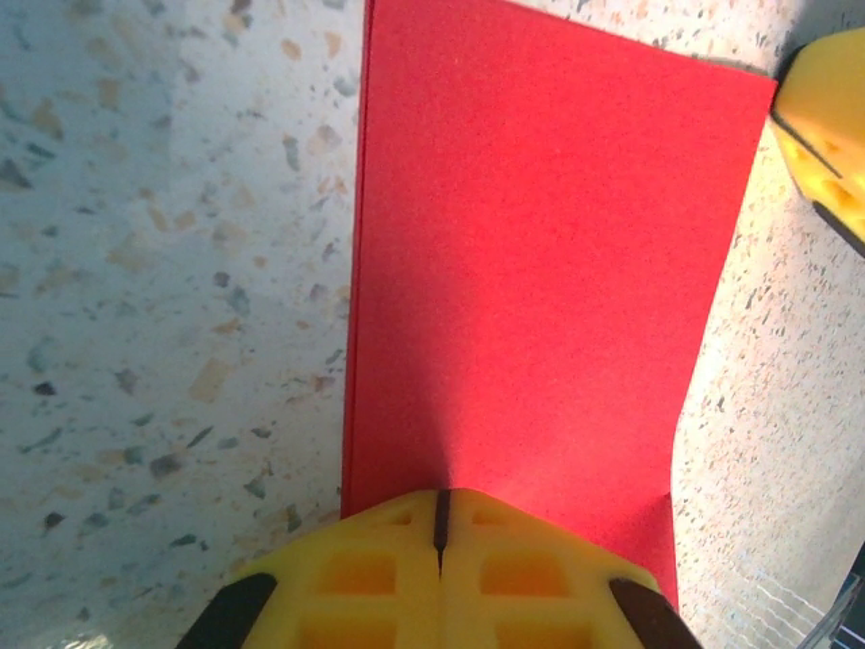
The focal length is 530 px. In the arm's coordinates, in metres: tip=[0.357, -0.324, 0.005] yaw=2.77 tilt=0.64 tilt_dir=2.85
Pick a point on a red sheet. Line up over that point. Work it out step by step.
Red sheet: pixel (554, 169)
Going straight down, the gripper lands at: (435, 513)
Offset right in the image ≈ 0.023 m
Offset up in the image ≈ 0.057 m
Image right, in the arm's axes = (cos(yaw), sin(yaw)) = (cos(2.77), sin(2.77)) = (-0.932, 0.363)
Image up, in the arm's axes = (-sin(yaw), cos(yaw)) = (-0.363, -0.932)
Move = offset right · image right + offset up · image up = 0.023 · (-0.932, 0.363) + 0.057 · (-0.363, -0.932) = (-0.042, -0.045) m
New position = tip + move = (0.357, -0.324) + (-0.042, -0.045) = (0.315, -0.369) m
Length of the move = √((-0.042)² + (-0.045)²) = 0.062 m
Lined up before moving (within 0.02 m)? 0.062 ≥ 0.02, so no
